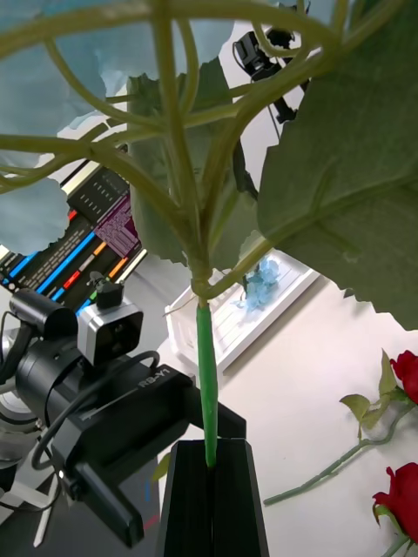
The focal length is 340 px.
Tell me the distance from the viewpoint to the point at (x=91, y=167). 206.3 centimeters, roughly.
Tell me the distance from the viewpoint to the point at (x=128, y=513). 18.9 centimeters, roughly.
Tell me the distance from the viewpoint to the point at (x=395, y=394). 39.6 centimeters, roughly.
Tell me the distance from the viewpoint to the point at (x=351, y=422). 45.9 centimeters, roughly.
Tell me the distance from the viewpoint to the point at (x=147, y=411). 24.8 centimeters, roughly.
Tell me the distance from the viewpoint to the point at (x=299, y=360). 61.0 centimeters, roughly.
